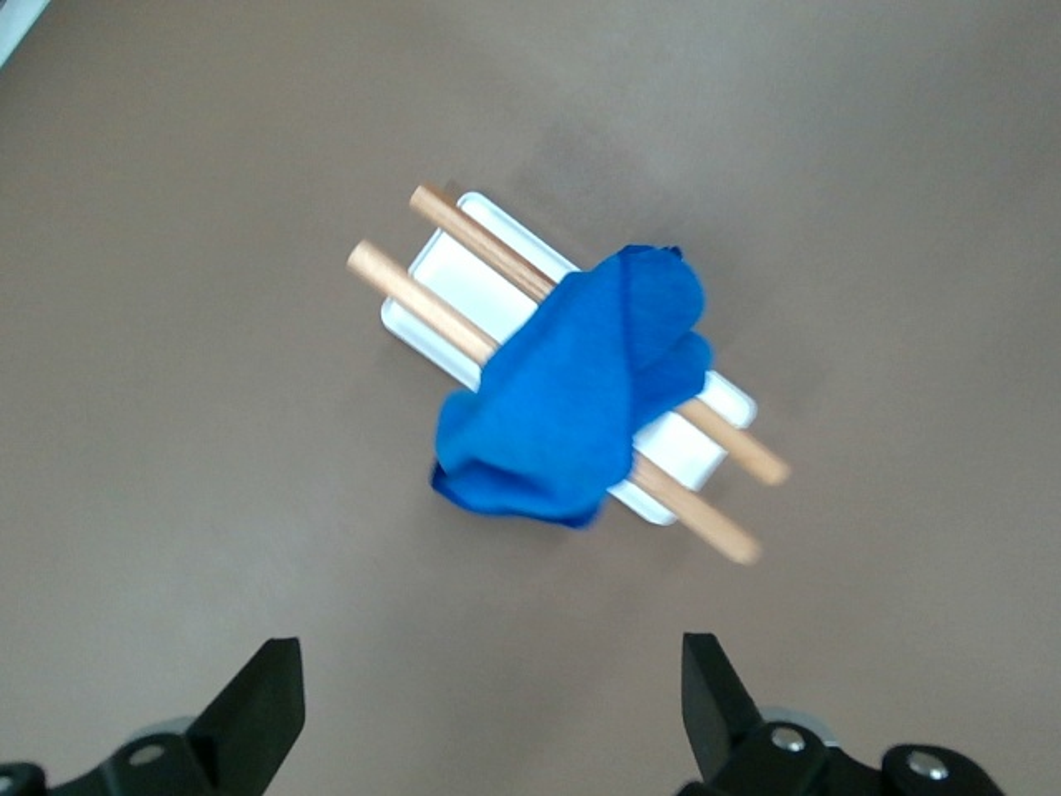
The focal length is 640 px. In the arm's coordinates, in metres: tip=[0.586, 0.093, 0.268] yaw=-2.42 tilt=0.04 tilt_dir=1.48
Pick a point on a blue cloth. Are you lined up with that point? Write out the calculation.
Blue cloth: at (536, 446)
Where the gripper would land: (524, 492)
Gap right in the picture: about 0.007 m
Gap up in the picture: about 0.027 m
Picture right, in the arm's axes = (cos(yaw), sin(yaw)) = (cos(-2.42), sin(-2.42)) = (-0.751, -0.661)
Picture up, in the arm's axes = (-sin(yaw), cos(yaw)) = (0.661, -0.751)
Move = gap right * picture right + gap up * picture up = 0.007 * (-0.751, -0.661) + 0.027 * (0.661, -0.751) = (0.013, -0.025) m
Goal = tip + move = (0.586, 0.093) + (0.013, -0.025) = (0.599, 0.068) m
Distance to move = sqrt(0.013^2 + (-0.025)^2) = 0.028 m
Lined up (within 0.02 m)? 0.028 >= 0.02, so no
